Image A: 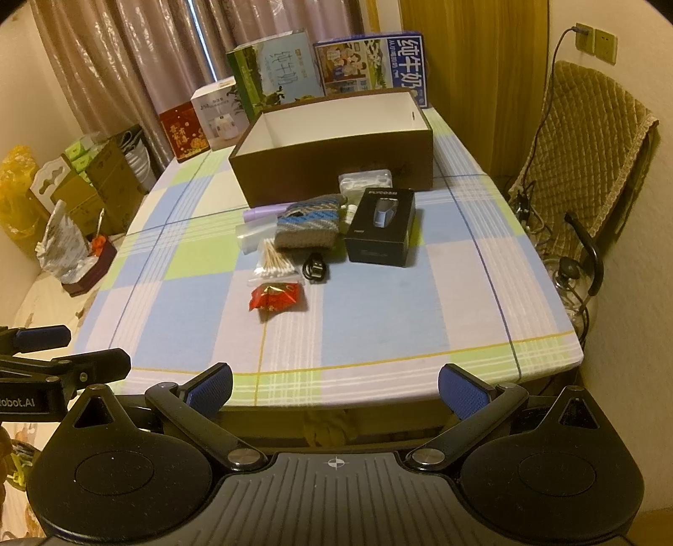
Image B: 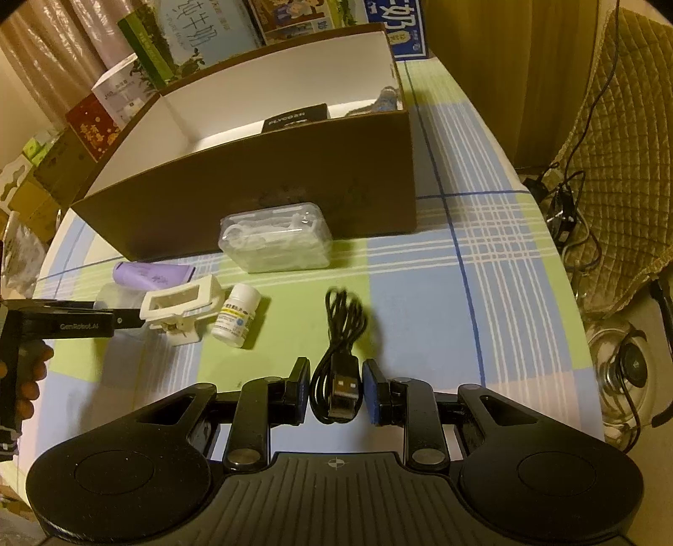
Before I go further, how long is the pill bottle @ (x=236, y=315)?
51 mm

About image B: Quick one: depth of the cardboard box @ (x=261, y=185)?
221 mm

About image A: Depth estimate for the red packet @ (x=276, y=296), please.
402 mm

